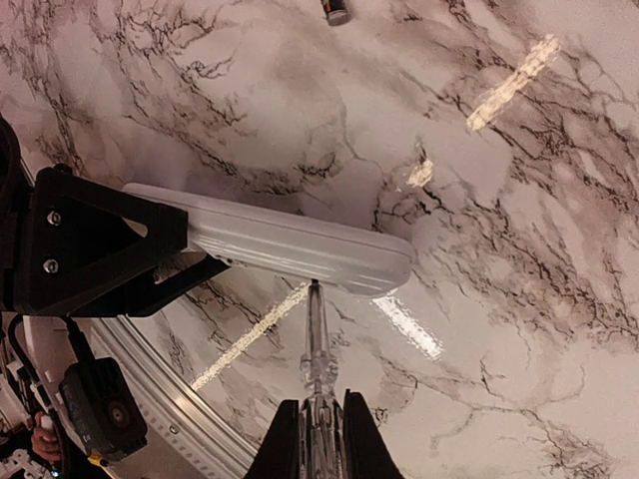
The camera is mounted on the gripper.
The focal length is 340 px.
true distance the point at (274, 324) to the point at (422, 459): 14 centimetres
the point at (497, 343)–the point at (218, 134) distance: 18 centimetres
the point at (274, 324) distance to camera: 20 centimetres
the point at (497, 343) range from camera: 15 centimetres
camera-to-point at (422, 459) distance: 19 centimetres
lens-to-point at (225, 366) distance: 23 centimetres
